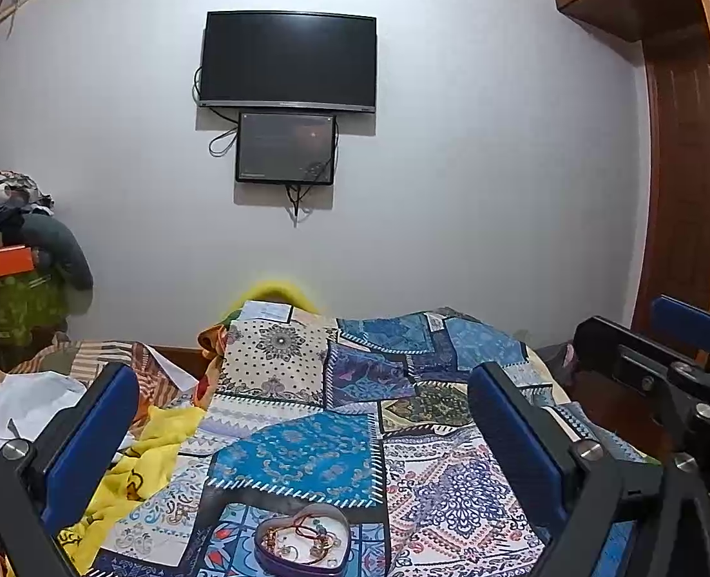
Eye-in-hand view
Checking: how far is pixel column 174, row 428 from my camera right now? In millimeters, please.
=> It's about 633mm away.
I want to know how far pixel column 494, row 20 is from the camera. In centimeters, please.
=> I'd estimate 154.0cm.
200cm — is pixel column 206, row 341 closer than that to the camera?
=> Yes.
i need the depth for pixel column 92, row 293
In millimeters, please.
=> Approximately 1559mm.
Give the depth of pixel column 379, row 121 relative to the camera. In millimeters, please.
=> Maybe 1586mm.
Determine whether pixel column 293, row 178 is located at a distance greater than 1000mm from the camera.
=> Yes.
